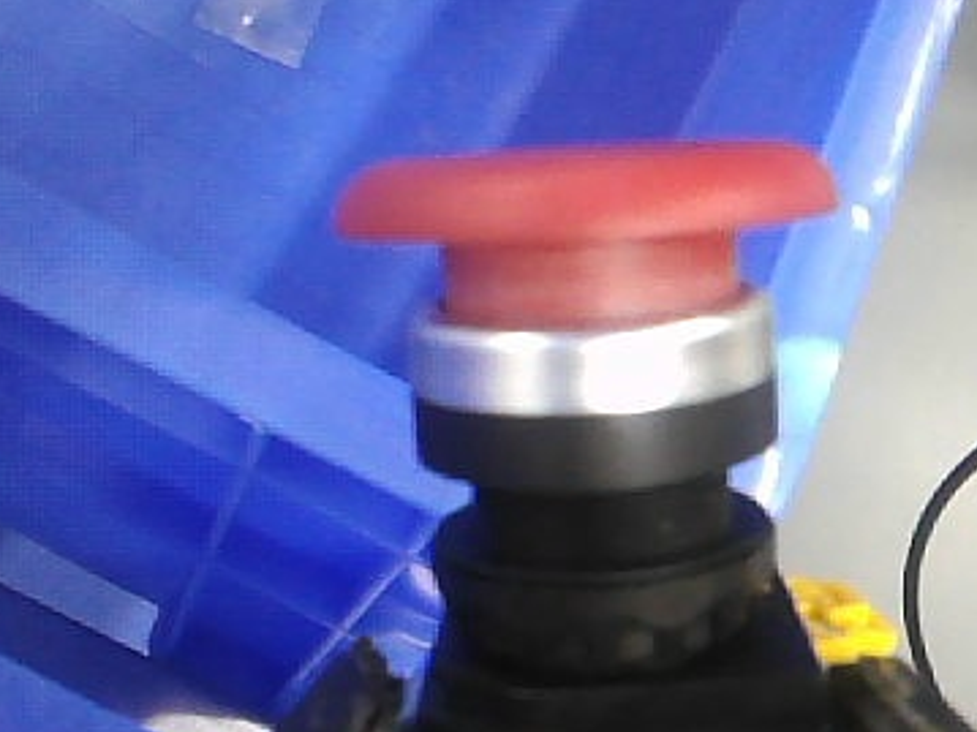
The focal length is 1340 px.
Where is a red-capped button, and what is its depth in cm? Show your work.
Position in the image: (613, 235)
Opposite edges: (583, 146), (592, 329)
Apparent size = √((592 − 583)² + (329 − 146)²) = 183 px
True size ≈ 1.3 cm
Distance = focal length × true size ÷ apparent size = 1340 × 1.3 ÷ 183 = 9.5 cm
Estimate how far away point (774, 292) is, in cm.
20.4
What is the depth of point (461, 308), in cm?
10.2
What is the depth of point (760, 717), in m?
0.105
